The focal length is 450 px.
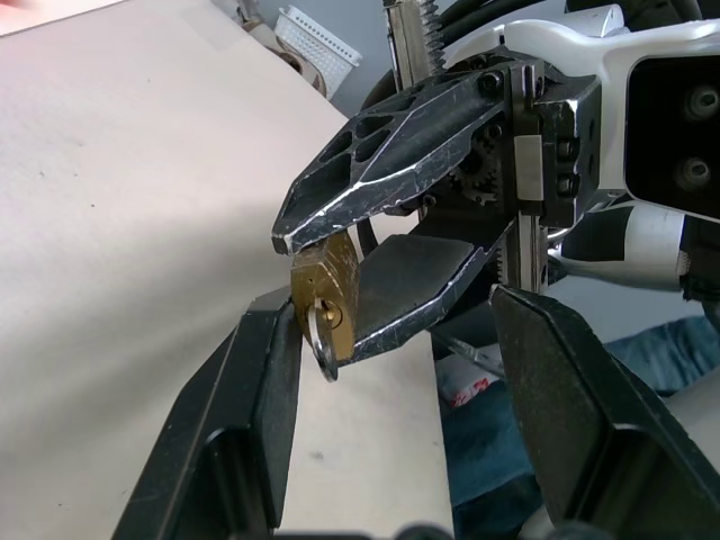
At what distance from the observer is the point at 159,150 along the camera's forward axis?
1.012ft

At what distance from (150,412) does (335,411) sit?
111 mm

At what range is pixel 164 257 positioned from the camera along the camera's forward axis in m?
0.251

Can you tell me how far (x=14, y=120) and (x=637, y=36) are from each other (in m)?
0.288

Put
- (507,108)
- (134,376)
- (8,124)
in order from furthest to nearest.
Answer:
(8,124)
(134,376)
(507,108)

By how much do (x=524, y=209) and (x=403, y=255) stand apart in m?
0.038

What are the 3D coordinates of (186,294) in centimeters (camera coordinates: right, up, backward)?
(-9.6, -1.2, -24.6)

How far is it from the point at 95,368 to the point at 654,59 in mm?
221

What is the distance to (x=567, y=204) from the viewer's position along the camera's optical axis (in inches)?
4.70

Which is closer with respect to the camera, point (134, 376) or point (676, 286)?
point (134, 376)

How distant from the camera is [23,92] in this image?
253mm

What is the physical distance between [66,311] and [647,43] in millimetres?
230

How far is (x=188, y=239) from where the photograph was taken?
27.4cm

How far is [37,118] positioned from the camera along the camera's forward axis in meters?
0.249

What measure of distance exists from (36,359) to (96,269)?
56 mm

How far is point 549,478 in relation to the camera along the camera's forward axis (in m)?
0.076

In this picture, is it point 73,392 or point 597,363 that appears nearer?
point 597,363

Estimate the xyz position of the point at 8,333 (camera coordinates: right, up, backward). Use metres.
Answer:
(-0.137, -0.024, -0.171)

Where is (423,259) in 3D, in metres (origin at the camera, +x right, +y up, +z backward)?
(0.017, 0.004, -0.120)

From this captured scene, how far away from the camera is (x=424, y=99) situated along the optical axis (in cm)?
10.0

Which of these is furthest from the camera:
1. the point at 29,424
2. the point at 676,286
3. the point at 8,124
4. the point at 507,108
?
the point at 676,286

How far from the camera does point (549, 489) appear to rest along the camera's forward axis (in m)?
0.076
